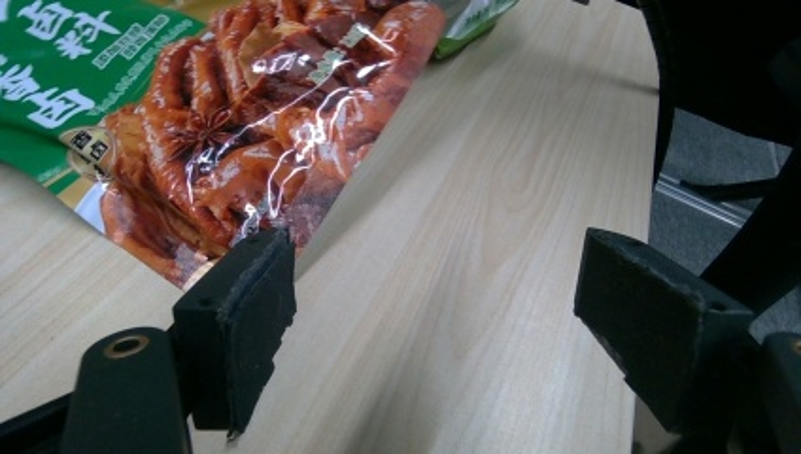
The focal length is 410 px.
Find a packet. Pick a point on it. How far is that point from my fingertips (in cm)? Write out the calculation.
Where the fingertips would meet: pixel (435, 254), depth ≈ 11.4 cm
Packet: pixel (235, 114), depth ≈ 16.8 cm
Forward = object depth − fingertip depth = 16.8 − 11.4 = 5.4 cm
Right of the fingertips ≈ -7.8 cm
Down from the fingertips ≈ -5.4 cm
Distance = √(forward² + right² + down²) = √(5.4² + (-7.8)² + (-5.4)²) = 10.9 cm
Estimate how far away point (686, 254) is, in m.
1.02
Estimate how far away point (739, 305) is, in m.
0.07
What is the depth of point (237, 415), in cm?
6.8
